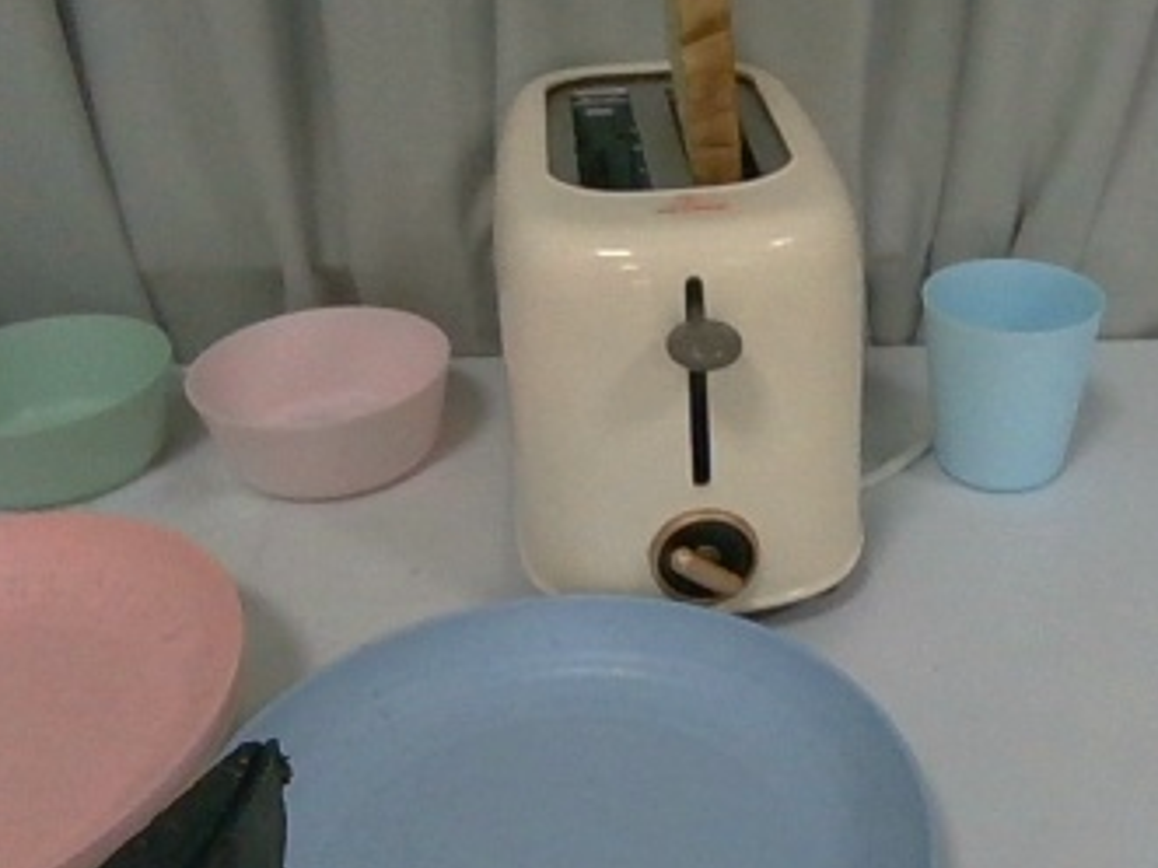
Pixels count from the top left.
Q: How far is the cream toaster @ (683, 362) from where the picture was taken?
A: approx. 45 cm
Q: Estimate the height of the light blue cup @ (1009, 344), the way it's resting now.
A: approx. 8 cm
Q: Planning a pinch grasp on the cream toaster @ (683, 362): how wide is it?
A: approx. 13 cm
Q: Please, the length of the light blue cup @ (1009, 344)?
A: approx. 10 cm
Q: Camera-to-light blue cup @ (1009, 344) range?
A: approx. 57 cm
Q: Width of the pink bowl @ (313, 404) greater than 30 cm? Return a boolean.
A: false
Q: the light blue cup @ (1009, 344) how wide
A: approx. 6 cm
